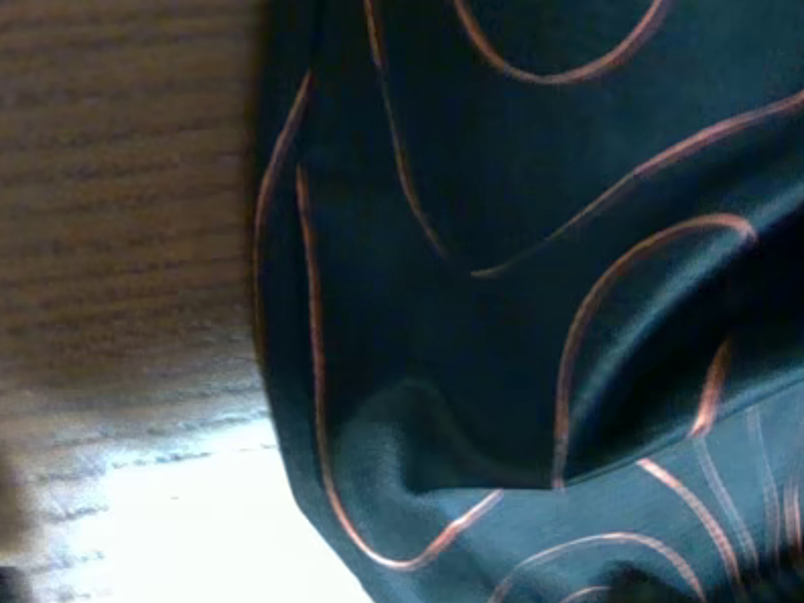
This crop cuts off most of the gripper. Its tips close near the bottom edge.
Distance from the claw tips to the fabric at (608, 195) is estimated at 7.8 centimetres.
